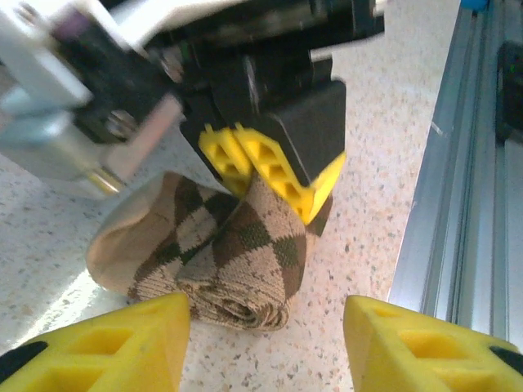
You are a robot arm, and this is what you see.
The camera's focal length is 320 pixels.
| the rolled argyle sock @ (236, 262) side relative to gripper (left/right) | left |
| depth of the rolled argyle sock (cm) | 13.0 |
